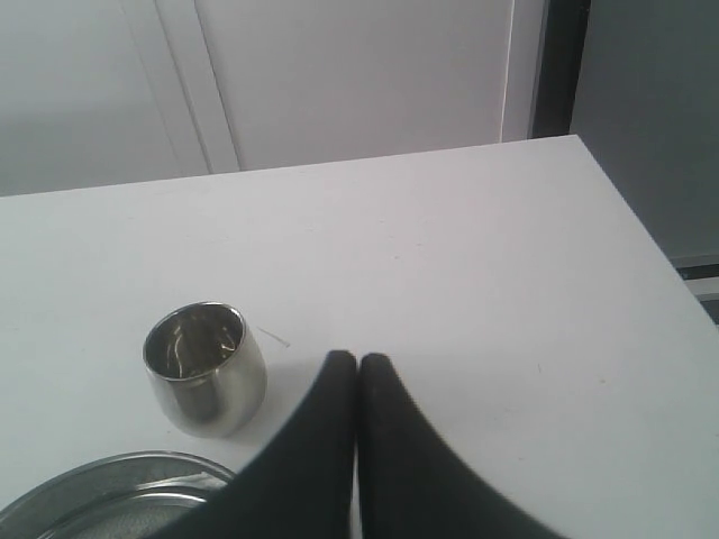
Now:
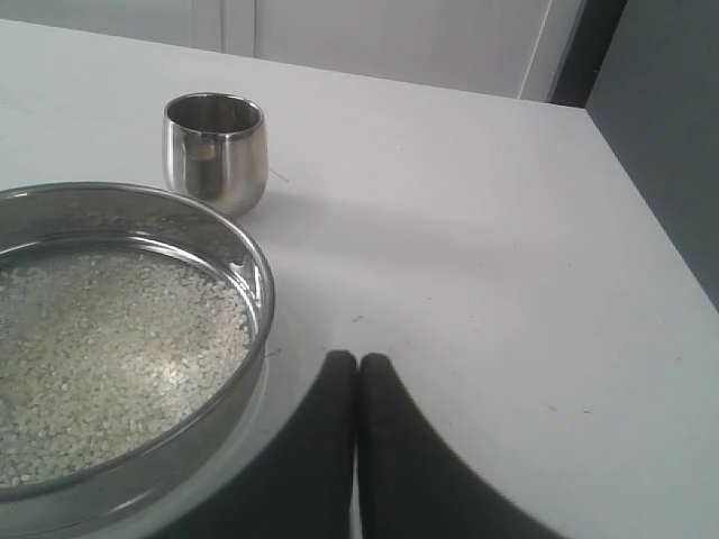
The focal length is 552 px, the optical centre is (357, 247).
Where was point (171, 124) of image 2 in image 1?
[153, 372]
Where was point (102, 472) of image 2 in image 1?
out of view
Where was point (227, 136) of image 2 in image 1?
[214, 370]
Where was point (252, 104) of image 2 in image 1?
[233, 311]
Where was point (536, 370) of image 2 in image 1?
out of view
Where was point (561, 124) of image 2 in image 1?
[553, 165]
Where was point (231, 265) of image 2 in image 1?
hidden
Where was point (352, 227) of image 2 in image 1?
hidden
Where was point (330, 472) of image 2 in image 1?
on the gripper
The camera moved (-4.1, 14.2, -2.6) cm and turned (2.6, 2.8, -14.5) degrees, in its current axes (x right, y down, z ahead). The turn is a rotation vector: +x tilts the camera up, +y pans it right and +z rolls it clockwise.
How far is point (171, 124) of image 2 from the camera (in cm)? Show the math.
In image 1: (153, 372)
Lens distortion: small
With the camera's turn undone = (153, 372) rotated by (-2.6, -2.8, 14.5) degrees = (91, 341)
Shift in y = 341 − 124 = 217 px
Pixels from centre = 341 − 247 = 94 px
Depth = (focal length × move down − pixels from centre × move ahead) / shift = (552 × 14.2 − 94 × (-2.6)) / 217 = (7838.4 − (-244.4)) / 217 = 8082.8 / 217 = 37.2 cm
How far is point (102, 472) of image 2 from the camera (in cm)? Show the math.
In image 1: out of view, so can't triangulate
Estimated depth ≈ 20.6 cm
